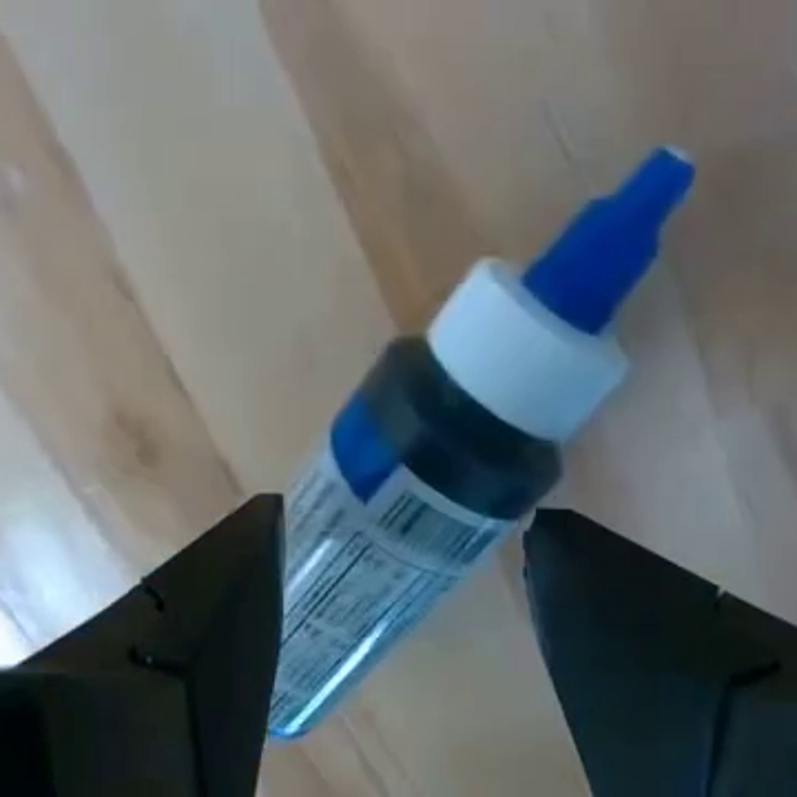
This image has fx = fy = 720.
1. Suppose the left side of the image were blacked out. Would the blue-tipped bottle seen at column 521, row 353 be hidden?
no
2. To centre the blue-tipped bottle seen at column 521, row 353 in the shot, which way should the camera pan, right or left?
right
